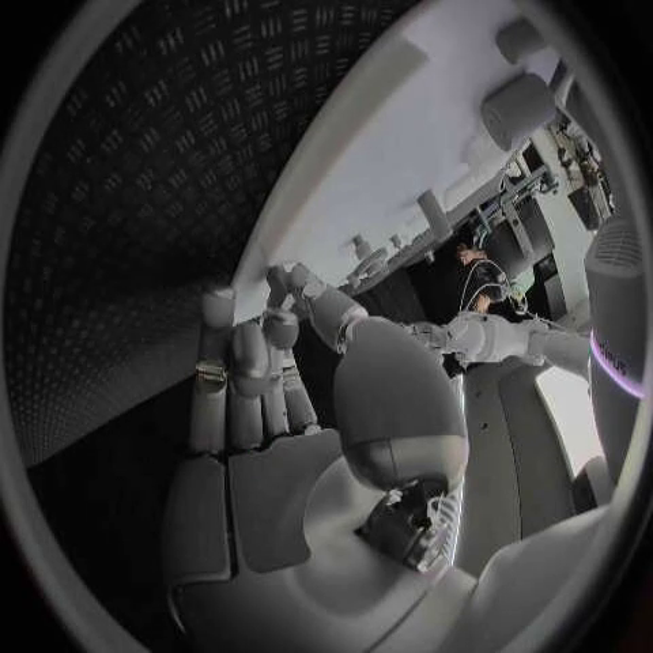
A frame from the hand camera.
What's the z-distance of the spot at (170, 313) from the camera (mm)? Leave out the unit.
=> 99
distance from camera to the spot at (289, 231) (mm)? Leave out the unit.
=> 80
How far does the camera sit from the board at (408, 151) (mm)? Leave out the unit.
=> 69
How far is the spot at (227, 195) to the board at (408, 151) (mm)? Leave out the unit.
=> 87
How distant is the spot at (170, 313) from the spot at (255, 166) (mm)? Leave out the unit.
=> 95
